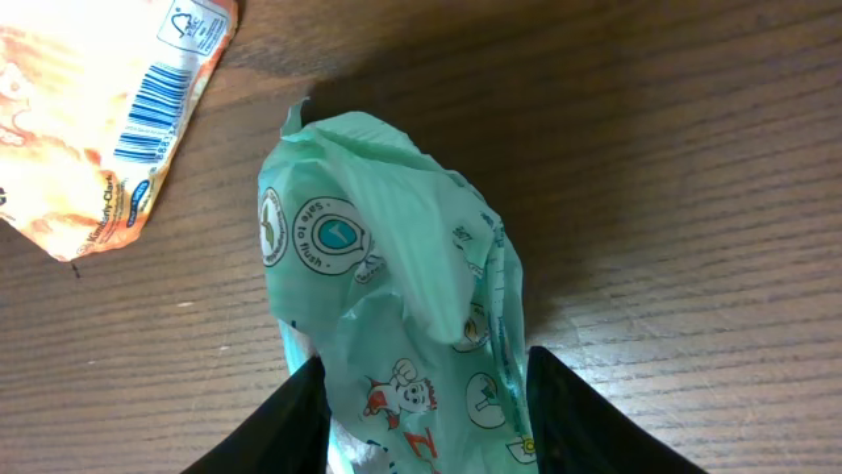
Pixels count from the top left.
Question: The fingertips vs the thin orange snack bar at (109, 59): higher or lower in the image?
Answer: In the image, the fingertips appear lower than the thin orange snack bar at (109, 59).

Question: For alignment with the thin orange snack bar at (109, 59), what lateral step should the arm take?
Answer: Best guess: 6.1 cm to the left.

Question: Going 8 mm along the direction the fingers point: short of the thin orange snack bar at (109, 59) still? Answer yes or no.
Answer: yes

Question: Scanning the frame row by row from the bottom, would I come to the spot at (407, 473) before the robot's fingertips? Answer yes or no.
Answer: Yes.

